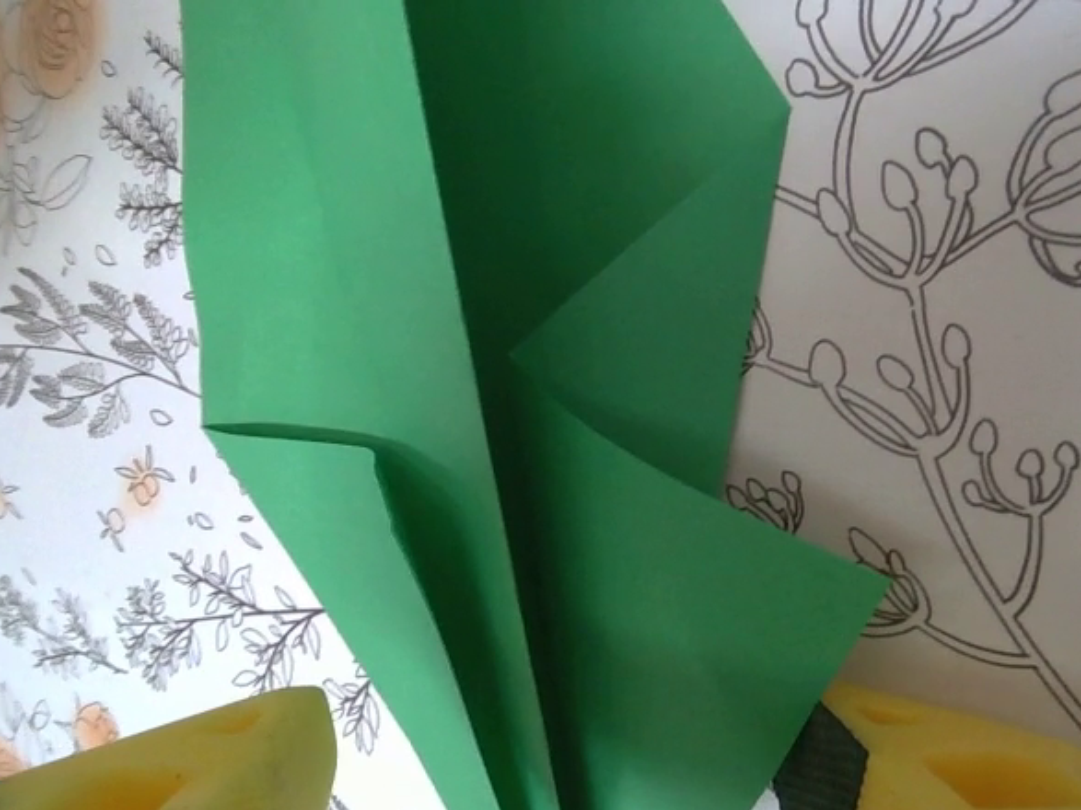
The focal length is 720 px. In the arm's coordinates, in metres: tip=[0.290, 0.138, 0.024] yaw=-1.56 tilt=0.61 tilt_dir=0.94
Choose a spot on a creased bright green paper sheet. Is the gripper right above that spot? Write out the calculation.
Creased bright green paper sheet: at (479, 216)
Where the gripper would land: (570, 703)
Error right in the image ≈ -0.014 m
Error up in the image ≈ 0.067 m
Image right, in the arm's axes = (cos(yaw), sin(yaw)) = (cos(-1.56), sin(-1.56)) = (0.011, -1.000)
Image up, in the arm's axes = (-sin(yaw), cos(yaw)) = (1.000, 0.011)
Move = error right * image right + error up * image up = -0.014 * (0.011, -1.000) + 0.067 * (1.000, 0.011) = (0.067, 0.015) m
New position = tip + move = (0.290, 0.138) + (0.067, 0.015) = (0.357, 0.153) m
Length of the move = sqrt(0.067^2 + 0.015^2) = 0.069 m
Lined up (within 0.02 m)? 0.069 >= 0.02, so no
